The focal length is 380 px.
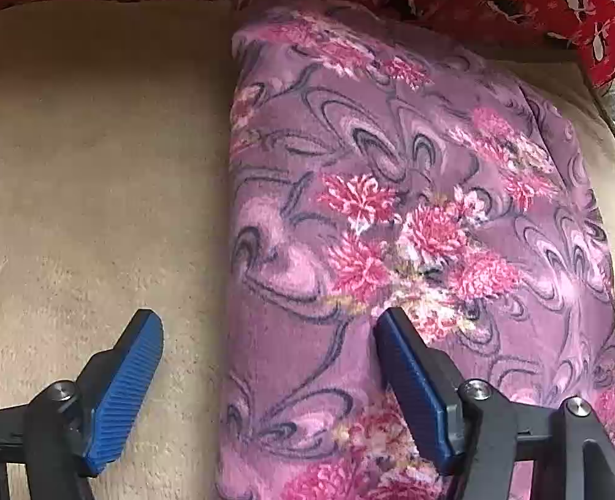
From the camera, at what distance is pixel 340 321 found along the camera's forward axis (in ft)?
0.36

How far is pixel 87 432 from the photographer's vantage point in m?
0.06

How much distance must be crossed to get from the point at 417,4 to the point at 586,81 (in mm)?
215

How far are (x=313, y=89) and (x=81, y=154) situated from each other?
10.3cm

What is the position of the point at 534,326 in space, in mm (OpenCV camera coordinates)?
(93, 33, 132)

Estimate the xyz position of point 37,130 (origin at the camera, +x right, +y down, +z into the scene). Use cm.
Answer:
(-12.3, -5.2, 13.4)

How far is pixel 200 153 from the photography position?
15.5 cm

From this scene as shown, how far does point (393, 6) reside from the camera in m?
0.27

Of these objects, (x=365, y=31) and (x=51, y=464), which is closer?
(x=51, y=464)

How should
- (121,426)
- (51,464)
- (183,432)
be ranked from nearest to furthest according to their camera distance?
(51,464) < (121,426) < (183,432)

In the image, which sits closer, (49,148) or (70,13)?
(49,148)

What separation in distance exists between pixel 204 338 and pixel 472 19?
0.34 m

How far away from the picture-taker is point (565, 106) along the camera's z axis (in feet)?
0.90

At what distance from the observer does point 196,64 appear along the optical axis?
0.563 ft

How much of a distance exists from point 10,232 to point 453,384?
0.17 meters

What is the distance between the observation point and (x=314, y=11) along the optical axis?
0.562ft

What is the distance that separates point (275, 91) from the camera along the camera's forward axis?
0.14 meters

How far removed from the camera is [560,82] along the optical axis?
0.945 ft

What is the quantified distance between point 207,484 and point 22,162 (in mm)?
152

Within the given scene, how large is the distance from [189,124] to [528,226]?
0.532 ft

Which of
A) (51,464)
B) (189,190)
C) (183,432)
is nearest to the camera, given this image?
(51,464)

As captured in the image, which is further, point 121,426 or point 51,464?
point 121,426

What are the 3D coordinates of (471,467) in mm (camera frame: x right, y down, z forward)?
(31, 41, 57)
